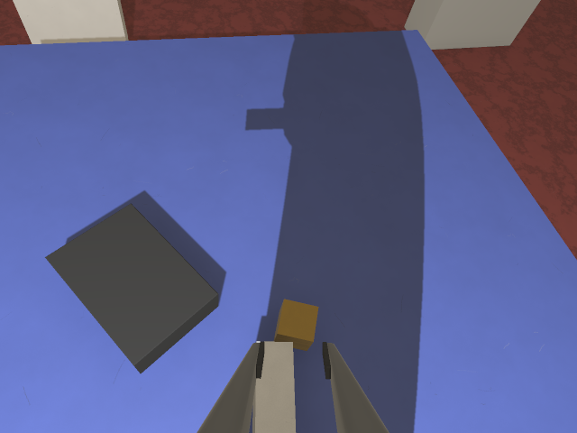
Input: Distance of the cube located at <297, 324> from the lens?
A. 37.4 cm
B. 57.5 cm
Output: A
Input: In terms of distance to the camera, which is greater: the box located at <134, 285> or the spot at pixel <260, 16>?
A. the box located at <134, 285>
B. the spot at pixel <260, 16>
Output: B
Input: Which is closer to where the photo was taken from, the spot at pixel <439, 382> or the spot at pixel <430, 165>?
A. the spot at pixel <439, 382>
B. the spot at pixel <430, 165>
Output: A
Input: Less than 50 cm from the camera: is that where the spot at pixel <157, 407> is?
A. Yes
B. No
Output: A
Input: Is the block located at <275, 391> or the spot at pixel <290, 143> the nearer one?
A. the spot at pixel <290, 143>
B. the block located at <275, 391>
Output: B
